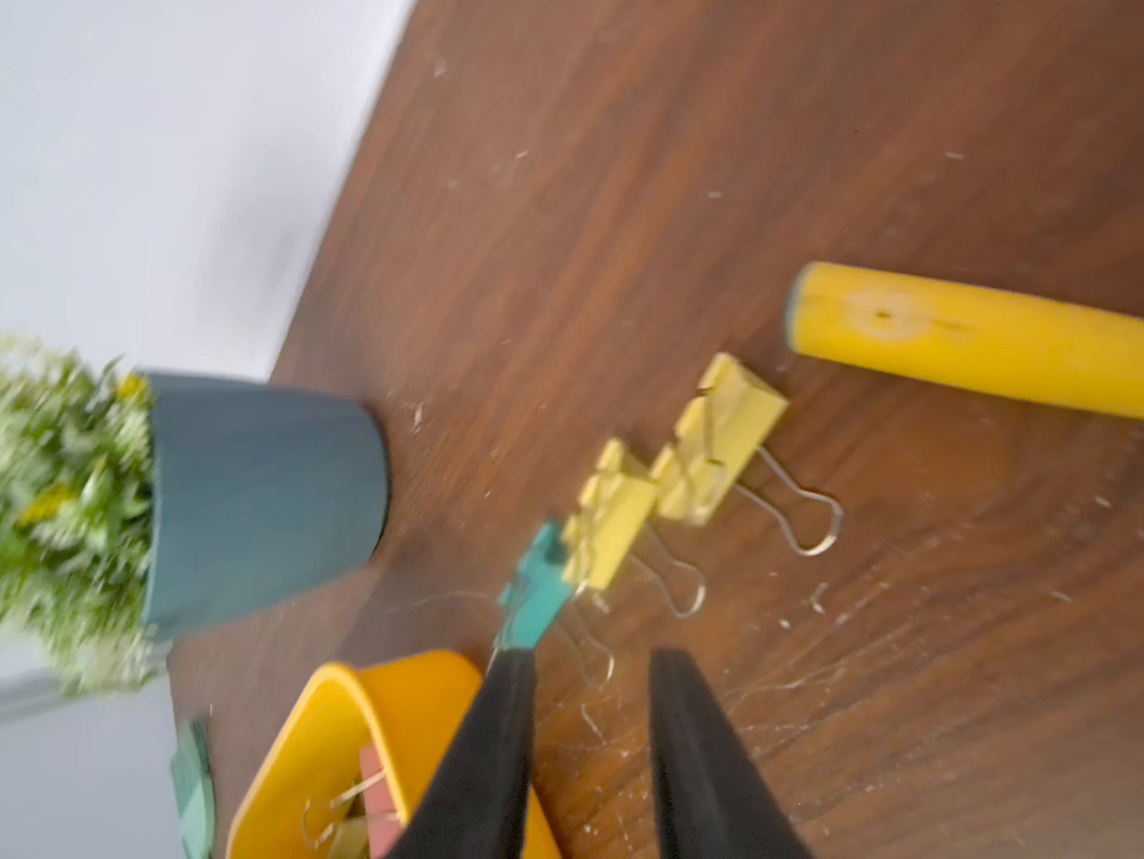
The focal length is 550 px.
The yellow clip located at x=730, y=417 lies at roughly 18.1 centimetres from the camera.
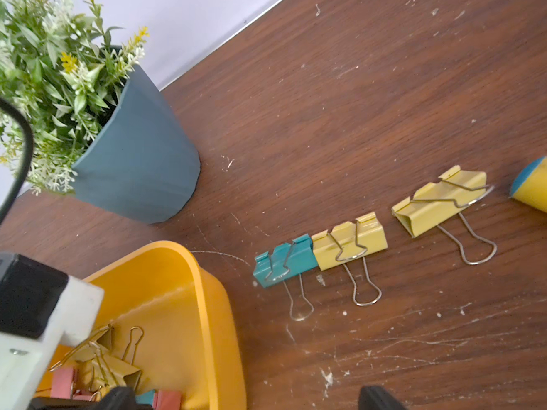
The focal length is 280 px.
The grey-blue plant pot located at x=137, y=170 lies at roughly 24.7 centimetres from the camera.
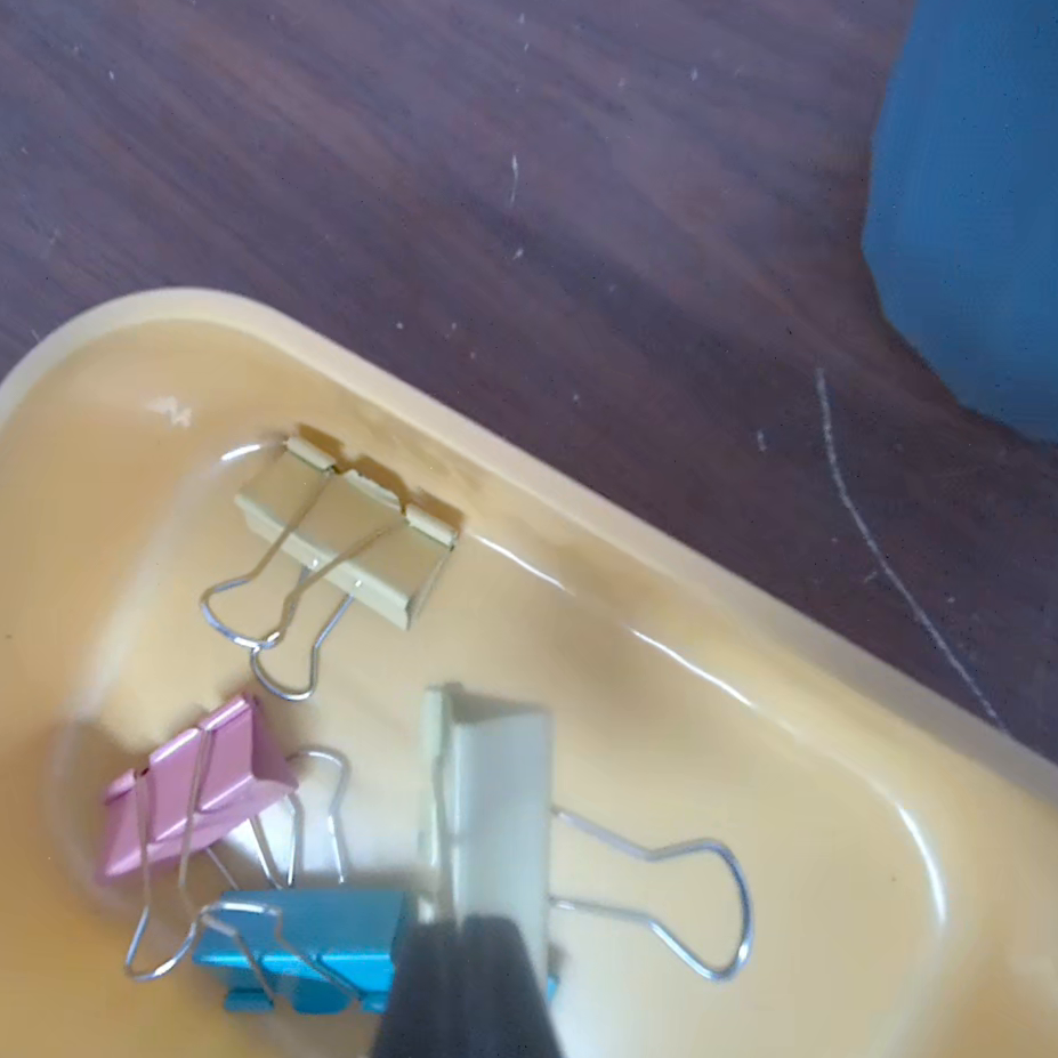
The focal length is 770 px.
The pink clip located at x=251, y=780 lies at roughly 18.8 centimetres from the camera.
